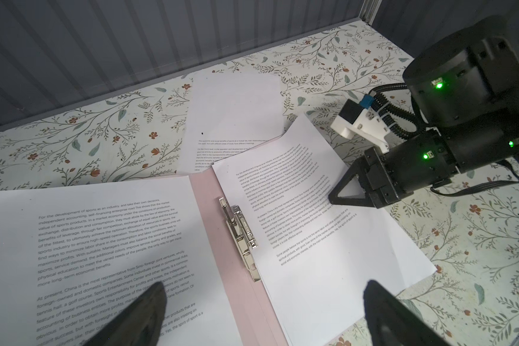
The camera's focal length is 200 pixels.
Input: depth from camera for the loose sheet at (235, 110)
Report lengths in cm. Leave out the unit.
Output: 44.7
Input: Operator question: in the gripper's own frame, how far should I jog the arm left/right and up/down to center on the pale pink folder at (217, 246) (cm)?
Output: 6.9 to the left / 13.4 down
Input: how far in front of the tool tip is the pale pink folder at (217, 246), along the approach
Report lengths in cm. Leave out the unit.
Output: 16.6
